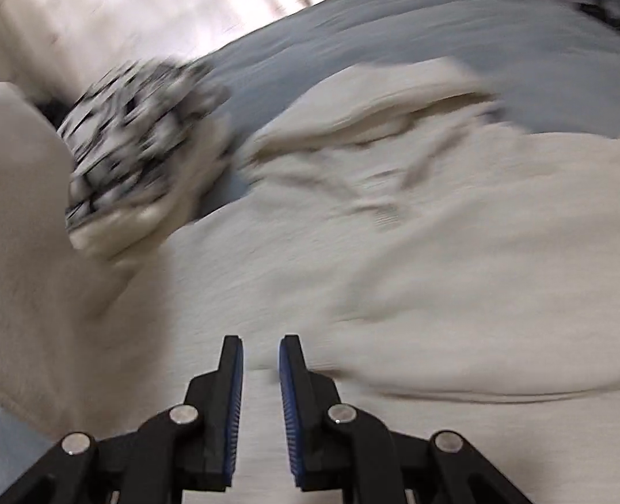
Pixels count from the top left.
**Question:** Can you tell how far pixel (364, 294) is from the camera?
(a) 35 cm (b) 69 cm (c) 25 cm (d) 49 cm
**Answer:** c

**Question:** Depth estimate for pixel (214, 95), please.
(a) 79 cm (b) 40 cm
**Answer:** b

**Question:** Tell me the distance from the camera to pixel (396, 255).
(a) 26 cm (b) 42 cm
**Answer:** a

**Question:** Where along the depth axis is pixel (267, 496), counting from the camera?
(a) 34 cm (b) 17 cm (c) 69 cm
**Answer:** b

**Question:** How far is pixel (430, 219) from where the picture was taken?
(a) 15 cm (b) 26 cm
**Answer:** b

**Question:** Pixel (267, 496) is how far from pixel (430, 219)?
(a) 39 cm (b) 22 cm (c) 69 cm
**Answer:** b

